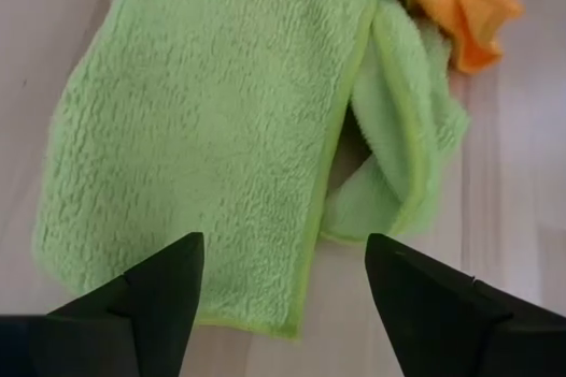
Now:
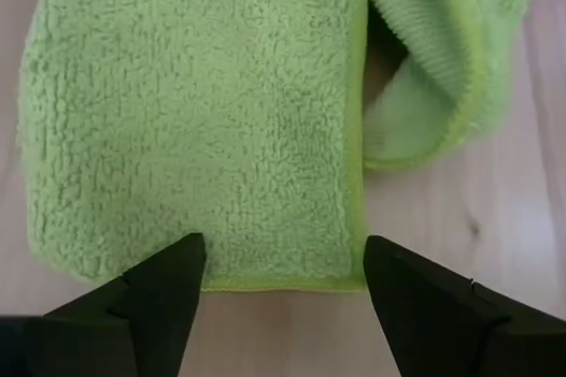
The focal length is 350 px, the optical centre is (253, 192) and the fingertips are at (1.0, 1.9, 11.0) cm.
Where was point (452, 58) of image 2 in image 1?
[403, 170]
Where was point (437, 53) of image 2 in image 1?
[393, 163]
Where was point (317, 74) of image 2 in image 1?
[297, 157]
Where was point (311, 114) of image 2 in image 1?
[286, 187]
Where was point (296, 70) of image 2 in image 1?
[281, 149]
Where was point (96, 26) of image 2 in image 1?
[129, 74]
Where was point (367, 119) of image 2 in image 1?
[329, 202]
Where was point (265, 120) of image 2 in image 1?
[244, 181]
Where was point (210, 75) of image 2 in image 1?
[210, 133]
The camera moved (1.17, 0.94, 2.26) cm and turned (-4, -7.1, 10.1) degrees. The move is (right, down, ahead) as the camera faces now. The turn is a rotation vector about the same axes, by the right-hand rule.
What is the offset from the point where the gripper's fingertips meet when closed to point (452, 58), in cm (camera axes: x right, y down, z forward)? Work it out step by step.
Match in image 1: (403, 170)
Lens distortion: small
Without the rotation = (403, 170) rotated by (4, 7.1, -10.1) degrees = (450, 111)
Disparity in y = 111 - 58 = 53 px
Pixels from centre = 111 - 192 = -81 px
Depth = (focal length * move down - pixels from centre * move ahead) / disparity = (350 * 0.94 - (-81) * 2.26) / 53 = (329 - (-183.06)) / 53 = 512.06 / 53 = 9.7 cm
Right of the camera = (x - centre x) * depth / focal length = (452 - 253) * 9.7 / 350 = 5.5 cm
Down from the camera = (y - centre y) * depth / focal length = (58 - 192) * 9.7 / 350 = -3.7 cm
Offset = (right, down, depth) - fingertips = (5.5, -3.7, 9.7) - (1.0, 1.9, 11.0) = (4.5, -5.6, -1.3) cm
Is that point where the fingertips would close? no
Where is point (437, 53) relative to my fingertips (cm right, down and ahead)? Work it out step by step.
Match in image 1: (393, 163)
Lens distortion: small
Without the rotation = (393, 163) rotated by (4, 7.1, -10.1) degrees = (438, 106)
Disparity in y = 106 - 53 = 53 px
Pixels from centre = 106 - 192 = -86 px
Depth = (focal length * move down - pixels from centre * move ahead) / disparity = (350 * 0.94 - (-86) * 2.26) / 53 = (329 - (-194.36)) / 53 = 523.36 / 53 = 9.9 cm
Right of the camera = (x - centre x) * depth / focal length = (437 - 253) * 9.9 / 350 = 5.2 cm
Down from the camera = (y - centre y) * depth / focal length = (53 - 192) * 9.9 / 350 = -3.9 cm
Offset = (right, down, depth) - fingertips = (5.2, -3.9, 9.9) - (1.0, 1.9, 11.0) = (4.2, -5.8, -1.1) cm
Is that point where the fingertips would close? no
